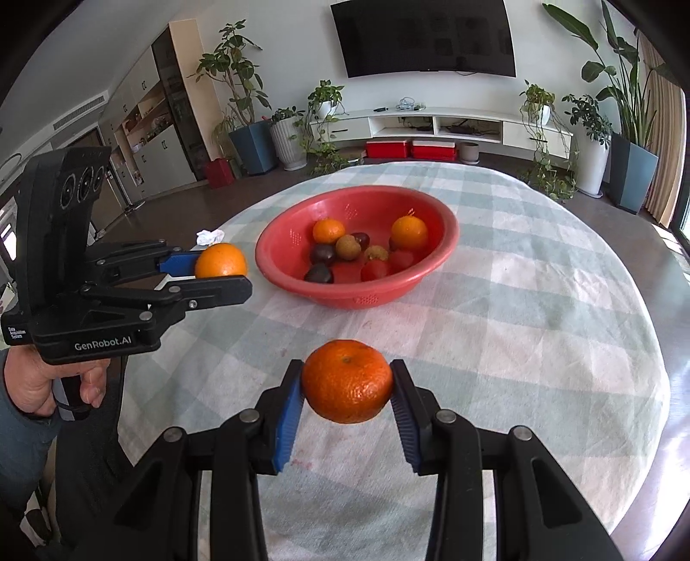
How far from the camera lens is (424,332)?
21.4cm

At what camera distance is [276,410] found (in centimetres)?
8.1

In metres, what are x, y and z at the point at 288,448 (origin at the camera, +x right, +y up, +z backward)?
(-0.019, -0.050, -0.078)

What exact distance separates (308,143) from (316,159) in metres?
0.213

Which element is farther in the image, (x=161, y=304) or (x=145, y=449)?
(x=145, y=449)

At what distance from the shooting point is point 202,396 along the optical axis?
20.4cm

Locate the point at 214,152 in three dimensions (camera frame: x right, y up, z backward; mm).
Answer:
(-1540, 1728, -2472)

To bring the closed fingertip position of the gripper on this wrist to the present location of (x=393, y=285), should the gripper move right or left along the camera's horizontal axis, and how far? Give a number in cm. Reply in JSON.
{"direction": "right", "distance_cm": 3.1}

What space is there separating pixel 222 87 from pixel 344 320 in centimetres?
331.6

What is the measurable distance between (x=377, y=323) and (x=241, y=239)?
273 millimetres

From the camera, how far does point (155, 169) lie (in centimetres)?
299.6

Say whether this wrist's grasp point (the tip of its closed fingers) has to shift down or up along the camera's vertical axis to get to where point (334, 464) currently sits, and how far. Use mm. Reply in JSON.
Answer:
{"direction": "down", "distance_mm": 73}

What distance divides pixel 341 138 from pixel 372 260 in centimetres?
203.0

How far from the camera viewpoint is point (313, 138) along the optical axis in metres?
1.912

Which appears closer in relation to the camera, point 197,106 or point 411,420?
point 411,420

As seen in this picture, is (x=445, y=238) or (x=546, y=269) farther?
(x=546, y=269)

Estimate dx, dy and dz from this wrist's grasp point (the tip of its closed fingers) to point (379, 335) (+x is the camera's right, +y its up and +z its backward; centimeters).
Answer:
(2.8, 0.6, -9.3)

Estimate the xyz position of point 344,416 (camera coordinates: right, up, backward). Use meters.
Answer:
(0.000, -0.045, -0.096)

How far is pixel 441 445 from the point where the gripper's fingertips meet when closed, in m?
0.068

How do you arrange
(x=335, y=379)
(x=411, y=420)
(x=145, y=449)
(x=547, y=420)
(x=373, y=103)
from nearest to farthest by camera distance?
(x=411, y=420) < (x=335, y=379) < (x=547, y=420) < (x=145, y=449) < (x=373, y=103)

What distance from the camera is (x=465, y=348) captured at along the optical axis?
195 millimetres

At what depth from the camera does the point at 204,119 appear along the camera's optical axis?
2.184m

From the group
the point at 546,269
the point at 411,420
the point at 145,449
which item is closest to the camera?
the point at 411,420

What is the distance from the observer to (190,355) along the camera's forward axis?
0.794 ft

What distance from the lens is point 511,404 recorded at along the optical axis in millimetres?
153

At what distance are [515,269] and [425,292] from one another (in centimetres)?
11.1

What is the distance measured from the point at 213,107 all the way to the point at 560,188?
3.457 m
